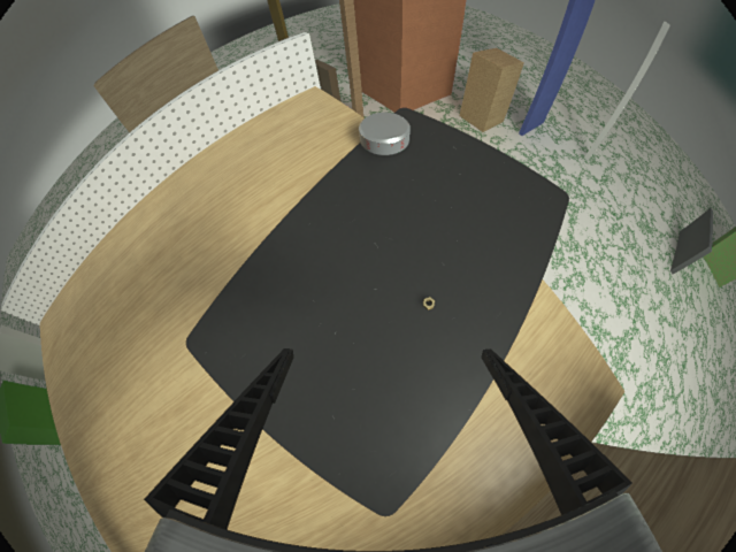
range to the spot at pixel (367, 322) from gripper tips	0.186 meters
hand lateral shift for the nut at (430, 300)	0.063 meters right
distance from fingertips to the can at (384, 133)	0.371 meters
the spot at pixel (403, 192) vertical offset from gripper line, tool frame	0.083 meters up
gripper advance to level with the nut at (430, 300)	0.182 meters
